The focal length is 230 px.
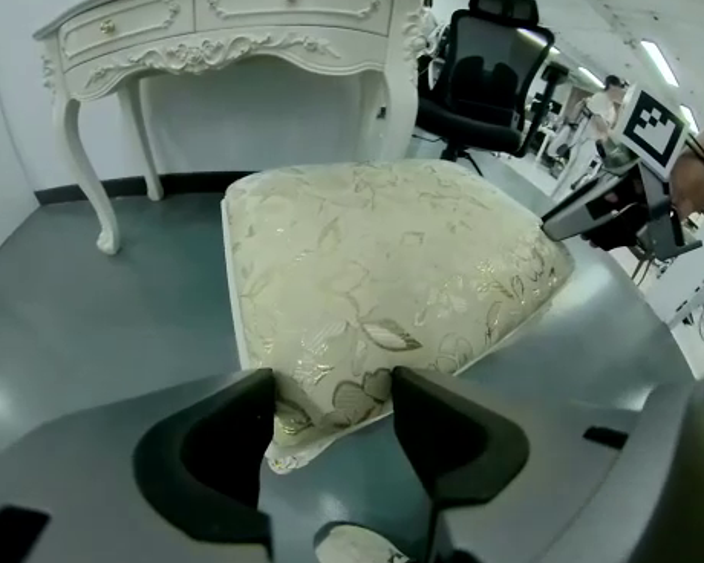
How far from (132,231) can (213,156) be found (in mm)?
470

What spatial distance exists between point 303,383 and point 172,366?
0.58 m

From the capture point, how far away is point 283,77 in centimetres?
64.3

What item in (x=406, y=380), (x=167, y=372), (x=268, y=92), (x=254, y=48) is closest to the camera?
(x=406, y=380)

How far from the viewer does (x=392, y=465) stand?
0.40m

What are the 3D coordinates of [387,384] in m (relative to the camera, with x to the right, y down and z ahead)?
(0.016, 0.047, 0.102)

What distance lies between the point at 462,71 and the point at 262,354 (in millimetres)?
1396

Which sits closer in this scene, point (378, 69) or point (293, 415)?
point (293, 415)

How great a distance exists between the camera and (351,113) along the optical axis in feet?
2.58

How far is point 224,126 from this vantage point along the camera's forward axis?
734 millimetres

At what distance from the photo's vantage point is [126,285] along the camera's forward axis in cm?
56.0

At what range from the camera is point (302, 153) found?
2.905 ft

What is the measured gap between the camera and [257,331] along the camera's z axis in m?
0.11

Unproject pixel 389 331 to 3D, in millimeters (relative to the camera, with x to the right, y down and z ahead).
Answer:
(18, 24, 112)

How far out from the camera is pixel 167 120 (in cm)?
65.1

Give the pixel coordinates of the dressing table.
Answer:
(230, 17)

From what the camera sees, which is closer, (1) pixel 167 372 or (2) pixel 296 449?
(2) pixel 296 449

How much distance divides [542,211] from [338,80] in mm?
1512
